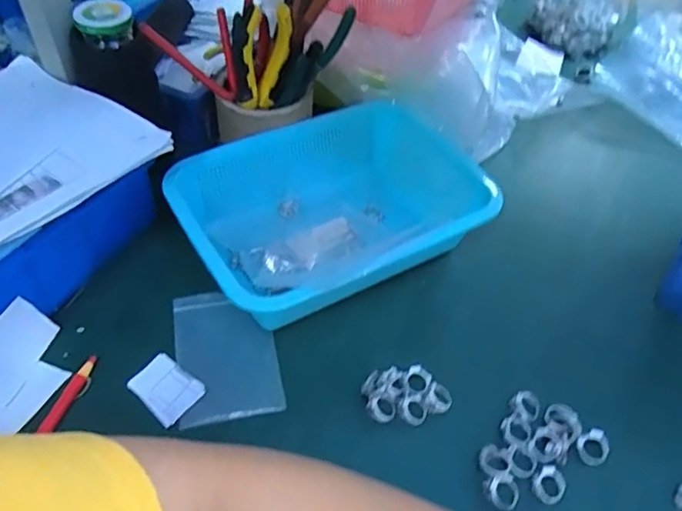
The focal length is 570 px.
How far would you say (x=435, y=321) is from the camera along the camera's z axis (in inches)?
19.82

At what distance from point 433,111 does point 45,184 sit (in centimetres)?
37.0

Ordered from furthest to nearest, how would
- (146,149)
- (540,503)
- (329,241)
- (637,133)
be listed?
1. (637,133)
2. (329,241)
3. (146,149)
4. (540,503)

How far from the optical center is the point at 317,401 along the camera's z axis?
1.443 feet

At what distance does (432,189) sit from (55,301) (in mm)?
357

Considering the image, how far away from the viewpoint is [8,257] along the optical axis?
16.24 inches

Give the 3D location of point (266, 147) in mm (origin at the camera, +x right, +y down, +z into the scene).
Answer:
(-73, -106, 559)

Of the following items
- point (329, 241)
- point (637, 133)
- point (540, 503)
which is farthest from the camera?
point (637, 133)

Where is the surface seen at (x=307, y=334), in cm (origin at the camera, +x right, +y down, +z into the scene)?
(-2.8, 6.7, 48.4)

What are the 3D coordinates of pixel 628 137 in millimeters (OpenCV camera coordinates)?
(357, -147, 709)

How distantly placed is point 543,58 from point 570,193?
267mm

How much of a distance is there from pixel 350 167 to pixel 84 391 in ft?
1.04

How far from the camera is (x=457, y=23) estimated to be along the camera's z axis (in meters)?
0.64

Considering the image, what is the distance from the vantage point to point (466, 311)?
52.1cm

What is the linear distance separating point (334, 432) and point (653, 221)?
41.4 centimetres

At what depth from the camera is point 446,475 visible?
0.41 m

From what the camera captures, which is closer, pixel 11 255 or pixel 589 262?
pixel 11 255

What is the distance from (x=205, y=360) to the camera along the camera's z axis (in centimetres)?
45.9

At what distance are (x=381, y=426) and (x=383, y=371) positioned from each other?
0.04 metres

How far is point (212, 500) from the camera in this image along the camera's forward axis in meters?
0.23

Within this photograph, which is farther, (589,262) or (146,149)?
(589,262)

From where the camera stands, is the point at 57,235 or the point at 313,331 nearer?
the point at 57,235

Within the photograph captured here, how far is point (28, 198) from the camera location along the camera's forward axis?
414mm
